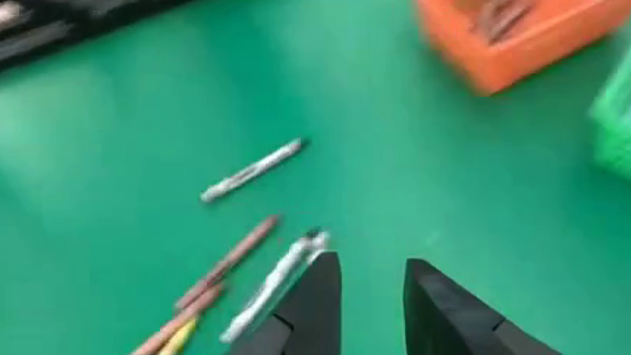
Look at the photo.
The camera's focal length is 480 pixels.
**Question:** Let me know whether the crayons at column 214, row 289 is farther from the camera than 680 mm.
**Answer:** No.

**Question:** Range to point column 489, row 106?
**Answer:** 354 mm.

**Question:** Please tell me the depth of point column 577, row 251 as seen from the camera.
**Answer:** 270 mm.

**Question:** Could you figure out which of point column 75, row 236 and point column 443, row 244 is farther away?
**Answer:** Point column 75, row 236.

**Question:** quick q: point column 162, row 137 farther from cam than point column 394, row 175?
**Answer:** Yes.

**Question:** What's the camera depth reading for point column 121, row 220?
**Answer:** 365 mm.

